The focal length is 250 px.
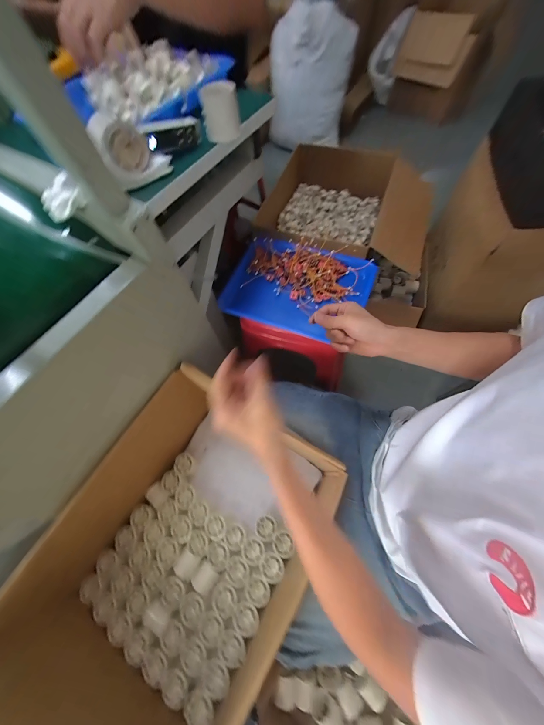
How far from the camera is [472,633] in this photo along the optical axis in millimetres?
232

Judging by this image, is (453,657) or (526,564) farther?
(453,657)

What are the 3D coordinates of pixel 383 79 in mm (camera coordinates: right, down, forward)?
(819, -2074, 1802)

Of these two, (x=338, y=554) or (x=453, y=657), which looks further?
(x=338, y=554)

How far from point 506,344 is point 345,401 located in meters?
0.307

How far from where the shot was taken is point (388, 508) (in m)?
0.408

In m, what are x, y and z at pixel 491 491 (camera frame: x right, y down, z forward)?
(0.207, 0.122, 0.232)

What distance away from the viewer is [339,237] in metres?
1.034

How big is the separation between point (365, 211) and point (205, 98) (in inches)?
36.38

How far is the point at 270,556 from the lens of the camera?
596mm

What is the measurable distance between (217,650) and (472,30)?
3137 mm

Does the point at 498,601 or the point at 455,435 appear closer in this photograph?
the point at 498,601

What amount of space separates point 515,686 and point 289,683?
74.7 cm

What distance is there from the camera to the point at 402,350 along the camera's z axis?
0.392 m

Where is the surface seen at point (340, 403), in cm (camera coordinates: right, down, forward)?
(16.4, 9.9, 58.9)

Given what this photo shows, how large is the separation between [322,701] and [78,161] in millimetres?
1185

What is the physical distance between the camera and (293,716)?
1.973 ft

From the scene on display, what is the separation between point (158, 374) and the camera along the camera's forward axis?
0.602 meters

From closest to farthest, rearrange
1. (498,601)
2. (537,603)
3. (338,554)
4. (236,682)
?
(537,603), (498,601), (338,554), (236,682)

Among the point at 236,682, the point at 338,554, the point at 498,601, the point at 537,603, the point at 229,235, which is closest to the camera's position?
the point at 537,603

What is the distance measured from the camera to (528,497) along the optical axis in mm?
198

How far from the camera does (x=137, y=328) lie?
55.8 centimetres

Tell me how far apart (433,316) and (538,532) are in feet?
3.052
